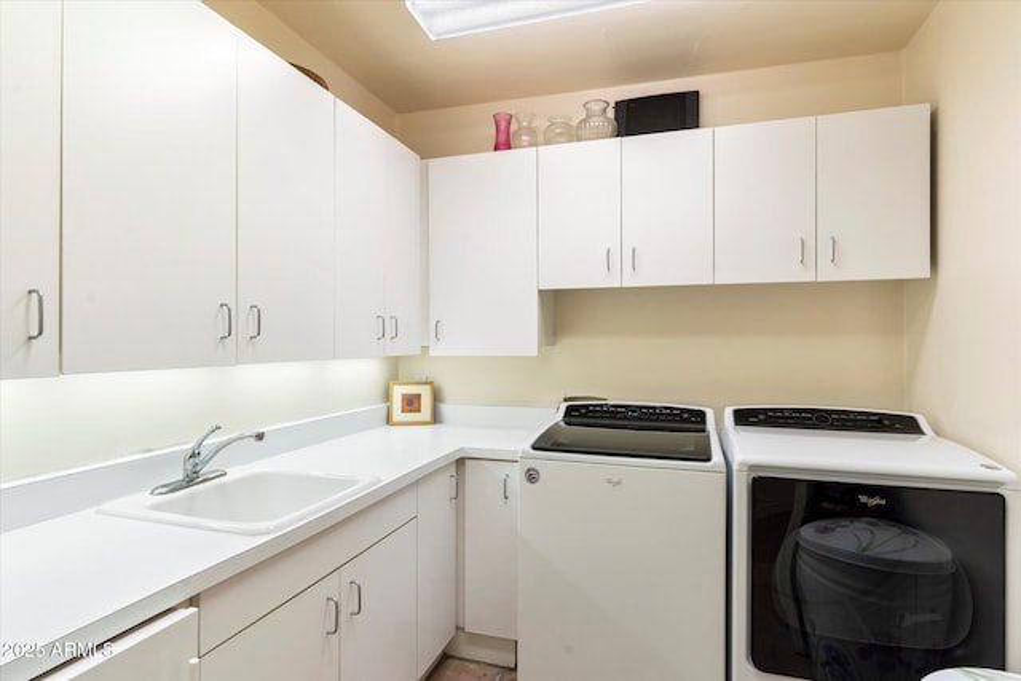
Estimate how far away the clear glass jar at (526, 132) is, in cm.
250.4
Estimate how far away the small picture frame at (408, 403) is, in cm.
265.2
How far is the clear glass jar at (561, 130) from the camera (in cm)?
241.2
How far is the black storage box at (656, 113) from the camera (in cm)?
225.2
